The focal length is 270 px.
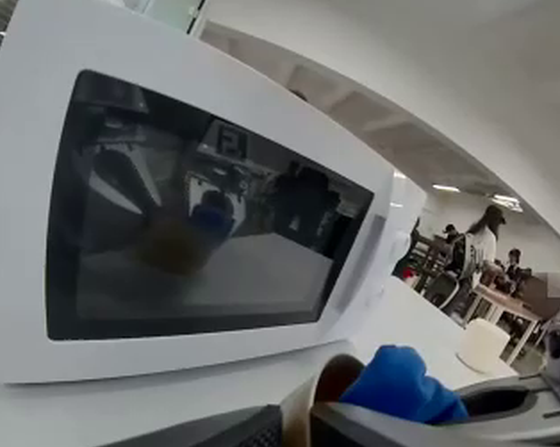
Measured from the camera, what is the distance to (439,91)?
2375mm

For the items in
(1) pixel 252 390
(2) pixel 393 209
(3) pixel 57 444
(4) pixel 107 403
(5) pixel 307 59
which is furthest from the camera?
(5) pixel 307 59

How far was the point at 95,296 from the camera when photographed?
143mm

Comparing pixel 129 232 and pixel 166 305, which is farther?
pixel 166 305

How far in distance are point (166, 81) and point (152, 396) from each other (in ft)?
0.69

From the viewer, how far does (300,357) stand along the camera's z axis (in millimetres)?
302

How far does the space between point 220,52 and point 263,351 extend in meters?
0.25

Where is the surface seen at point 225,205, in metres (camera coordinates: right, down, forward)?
(-0.037, -0.013, 0.183)

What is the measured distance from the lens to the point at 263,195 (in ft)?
0.65

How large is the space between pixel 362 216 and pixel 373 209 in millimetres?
17

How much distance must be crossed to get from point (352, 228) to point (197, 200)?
0.549ft

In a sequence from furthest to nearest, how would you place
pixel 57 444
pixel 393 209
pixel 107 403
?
pixel 393 209
pixel 107 403
pixel 57 444

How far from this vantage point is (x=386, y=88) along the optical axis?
7.614ft

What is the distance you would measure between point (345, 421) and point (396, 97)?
2.81 meters

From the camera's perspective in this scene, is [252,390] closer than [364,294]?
Yes

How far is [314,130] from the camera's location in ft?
0.66

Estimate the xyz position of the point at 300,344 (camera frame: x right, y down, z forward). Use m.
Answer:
(0.024, 0.140, 0.289)

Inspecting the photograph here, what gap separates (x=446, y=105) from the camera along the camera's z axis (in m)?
2.43

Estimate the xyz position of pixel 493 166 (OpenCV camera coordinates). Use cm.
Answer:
(247.2, -75.7, 271.5)

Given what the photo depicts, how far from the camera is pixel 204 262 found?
0.19 metres

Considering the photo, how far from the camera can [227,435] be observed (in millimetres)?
69

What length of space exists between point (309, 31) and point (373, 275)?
245.7cm

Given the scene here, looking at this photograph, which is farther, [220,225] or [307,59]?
[307,59]
